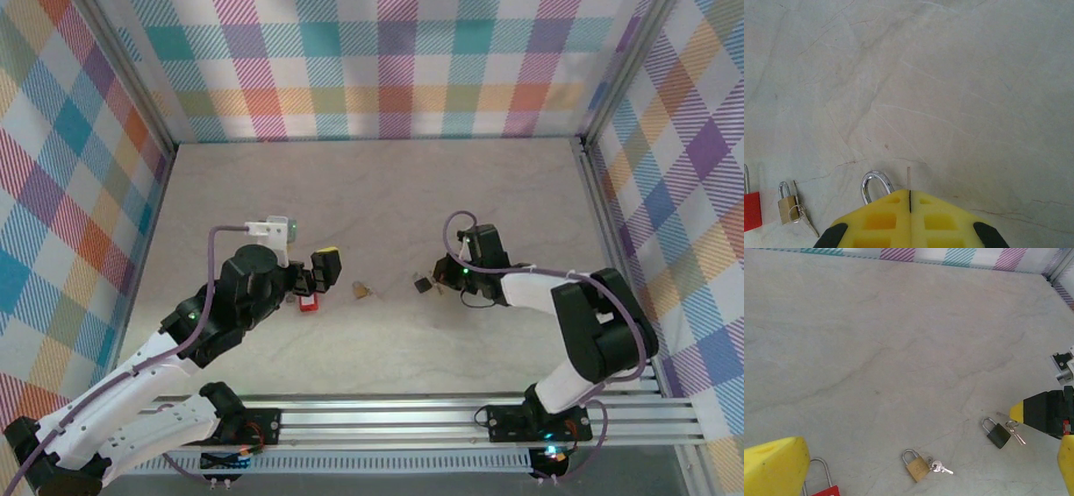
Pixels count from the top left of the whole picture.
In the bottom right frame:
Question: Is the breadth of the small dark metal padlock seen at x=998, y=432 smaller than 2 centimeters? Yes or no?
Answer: No

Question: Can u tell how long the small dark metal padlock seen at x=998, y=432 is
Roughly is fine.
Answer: Roughly 5 centimeters

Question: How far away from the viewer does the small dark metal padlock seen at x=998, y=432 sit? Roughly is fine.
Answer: Roughly 39 centimeters

